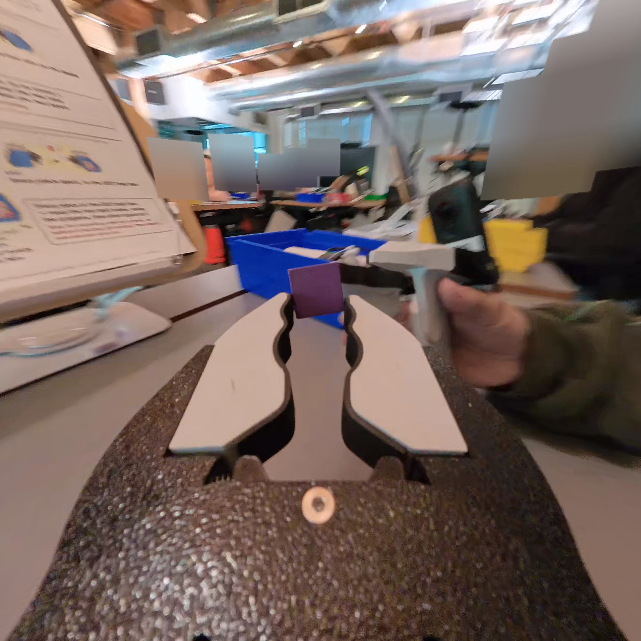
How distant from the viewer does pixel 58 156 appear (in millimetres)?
277

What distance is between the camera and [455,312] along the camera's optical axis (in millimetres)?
191

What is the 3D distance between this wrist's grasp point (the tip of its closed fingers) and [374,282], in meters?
0.084

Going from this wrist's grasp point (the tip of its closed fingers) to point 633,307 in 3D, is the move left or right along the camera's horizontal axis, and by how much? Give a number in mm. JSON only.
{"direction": "right", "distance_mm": 951}

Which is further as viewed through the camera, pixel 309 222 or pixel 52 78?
pixel 309 222

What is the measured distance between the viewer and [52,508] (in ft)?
0.567

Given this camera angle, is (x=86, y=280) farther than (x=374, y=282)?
Yes

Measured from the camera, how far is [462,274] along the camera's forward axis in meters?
0.180

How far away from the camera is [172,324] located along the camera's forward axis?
1.339 feet

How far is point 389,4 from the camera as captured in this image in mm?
2752

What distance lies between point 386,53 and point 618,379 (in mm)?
6336

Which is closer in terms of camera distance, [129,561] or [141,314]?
[129,561]

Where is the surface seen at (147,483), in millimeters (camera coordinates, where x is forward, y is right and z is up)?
(56, -36, -34)

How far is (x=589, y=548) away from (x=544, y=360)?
12.1cm

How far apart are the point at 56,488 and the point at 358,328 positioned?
0.789 ft

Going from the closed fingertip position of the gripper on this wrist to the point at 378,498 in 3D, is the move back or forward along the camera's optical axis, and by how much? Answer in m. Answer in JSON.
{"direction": "back", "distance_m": 0.093}

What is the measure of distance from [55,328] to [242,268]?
281mm

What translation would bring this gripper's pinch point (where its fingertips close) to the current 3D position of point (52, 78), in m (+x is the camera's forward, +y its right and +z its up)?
(0.148, -0.289, 0.251)

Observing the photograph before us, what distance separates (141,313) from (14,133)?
0.788 ft

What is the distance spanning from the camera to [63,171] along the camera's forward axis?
0.276 m

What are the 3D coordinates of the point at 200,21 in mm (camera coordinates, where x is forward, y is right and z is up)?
(4011, -1795, 4464)

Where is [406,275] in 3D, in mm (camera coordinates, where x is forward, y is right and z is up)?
(218, 70, 36)

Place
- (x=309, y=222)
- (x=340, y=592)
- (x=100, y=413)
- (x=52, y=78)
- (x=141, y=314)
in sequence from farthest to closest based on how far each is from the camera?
(x=309, y=222)
(x=141, y=314)
(x=52, y=78)
(x=100, y=413)
(x=340, y=592)

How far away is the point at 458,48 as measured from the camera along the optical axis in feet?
13.737

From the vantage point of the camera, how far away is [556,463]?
0.214 metres

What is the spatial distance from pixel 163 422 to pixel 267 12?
485.8cm

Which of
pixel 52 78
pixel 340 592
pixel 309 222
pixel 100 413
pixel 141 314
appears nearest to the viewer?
pixel 340 592
